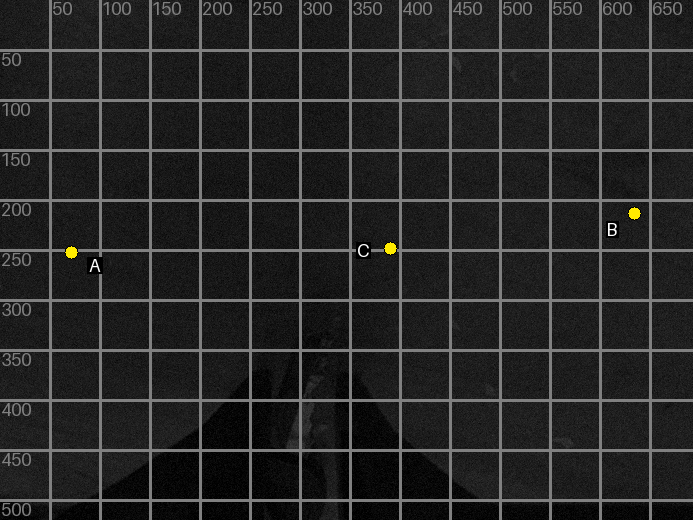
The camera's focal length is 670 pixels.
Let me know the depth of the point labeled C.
Approx. 13.6 centimetres
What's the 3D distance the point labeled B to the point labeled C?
Approx. 4.9 centimetres
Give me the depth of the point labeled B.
Approx. 13.4 centimetres
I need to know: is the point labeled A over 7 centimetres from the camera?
Yes
